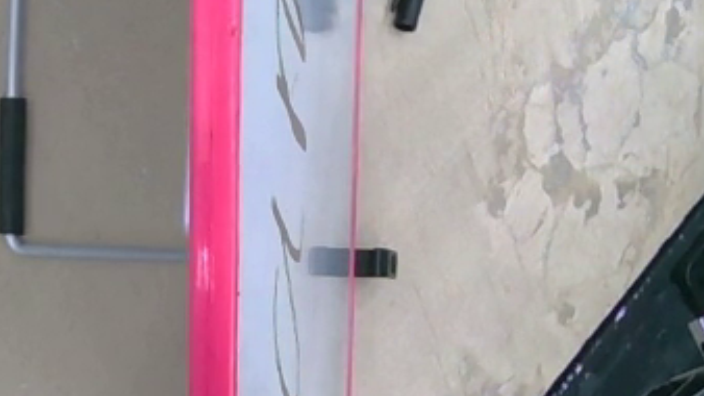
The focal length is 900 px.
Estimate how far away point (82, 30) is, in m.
0.357
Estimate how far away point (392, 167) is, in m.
0.437
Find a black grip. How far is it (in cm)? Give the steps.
Pixel: (11, 105)
Edge pixels: (11, 99), (11, 234)
Span in the image = 234 - 99 = 135 px
Actual span ≈ 5.2 cm
Distance from the camera = focal length * actual span / span in the image = 900 * 5.2 / 135 = 34.7 cm
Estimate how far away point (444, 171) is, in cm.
45.2
